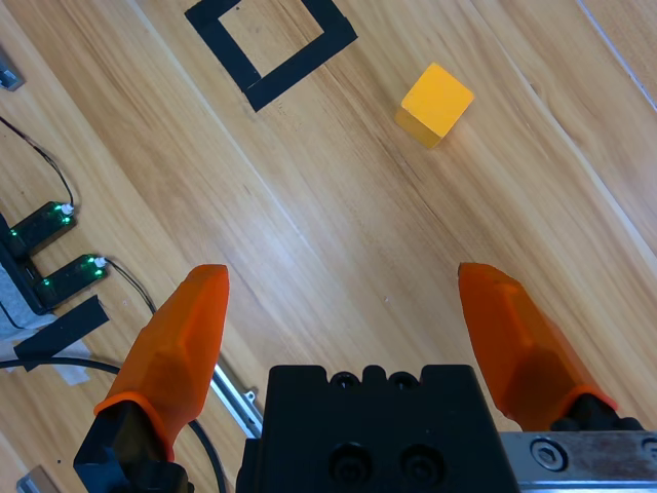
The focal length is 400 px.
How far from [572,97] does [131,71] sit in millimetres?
360

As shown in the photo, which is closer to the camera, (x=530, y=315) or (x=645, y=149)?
(x=530, y=315)

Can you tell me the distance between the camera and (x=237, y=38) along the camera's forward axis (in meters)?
0.328

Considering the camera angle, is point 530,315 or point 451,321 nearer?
point 530,315

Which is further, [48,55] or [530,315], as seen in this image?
[48,55]

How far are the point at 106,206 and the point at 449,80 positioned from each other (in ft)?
0.954

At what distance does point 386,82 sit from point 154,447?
1.014 ft

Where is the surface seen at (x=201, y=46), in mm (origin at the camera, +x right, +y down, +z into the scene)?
(-105, -172, 330)

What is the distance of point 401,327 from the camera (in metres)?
0.330

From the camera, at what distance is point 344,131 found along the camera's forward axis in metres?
0.327

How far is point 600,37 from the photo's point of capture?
1.029ft

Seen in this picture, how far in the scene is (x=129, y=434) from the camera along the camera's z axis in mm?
80

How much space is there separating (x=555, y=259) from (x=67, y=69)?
43.5 centimetres

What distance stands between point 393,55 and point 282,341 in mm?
250

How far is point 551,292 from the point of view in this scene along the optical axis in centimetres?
32.2

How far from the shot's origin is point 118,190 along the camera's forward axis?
338mm

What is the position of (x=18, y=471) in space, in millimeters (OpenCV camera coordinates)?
(-273, 191, 351)

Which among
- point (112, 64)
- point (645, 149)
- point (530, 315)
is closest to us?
point (530, 315)

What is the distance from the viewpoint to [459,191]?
12.74 inches

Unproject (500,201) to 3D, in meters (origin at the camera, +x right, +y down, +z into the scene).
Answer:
(0.138, -0.043, 0.322)

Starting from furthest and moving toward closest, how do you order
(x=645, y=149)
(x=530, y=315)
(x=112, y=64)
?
(x=112, y=64)
(x=645, y=149)
(x=530, y=315)

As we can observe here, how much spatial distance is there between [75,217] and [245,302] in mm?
164

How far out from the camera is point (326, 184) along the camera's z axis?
329 millimetres
